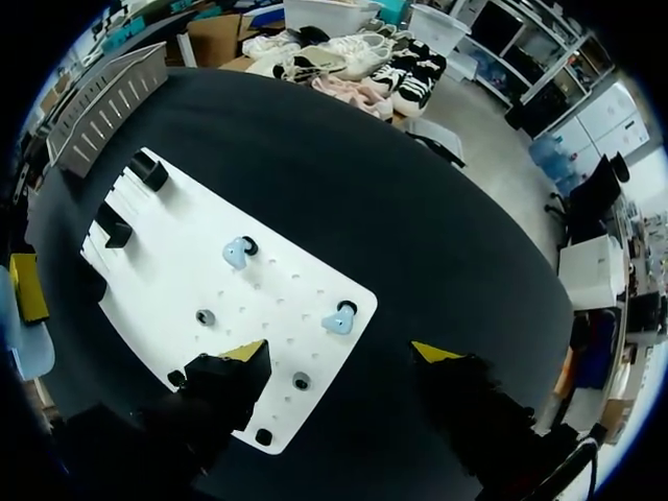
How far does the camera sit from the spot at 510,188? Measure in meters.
The depth is 1.288 m.
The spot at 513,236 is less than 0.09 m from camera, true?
no
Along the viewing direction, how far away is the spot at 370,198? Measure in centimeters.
18.0 cm or so.
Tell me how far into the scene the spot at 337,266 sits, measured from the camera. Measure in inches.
Estimated at 6.5 in.
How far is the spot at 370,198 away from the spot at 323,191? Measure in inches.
~1.6 in
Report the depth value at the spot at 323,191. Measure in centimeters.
It's roughly 17.4 cm from the lens.
